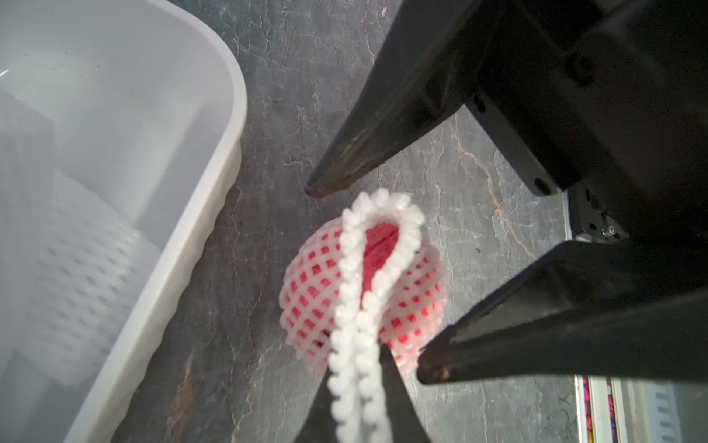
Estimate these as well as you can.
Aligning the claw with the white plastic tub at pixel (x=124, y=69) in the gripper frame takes 14.8 centimeters left and 9.6 centimeters up.
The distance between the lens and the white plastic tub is 15.7 centimeters.
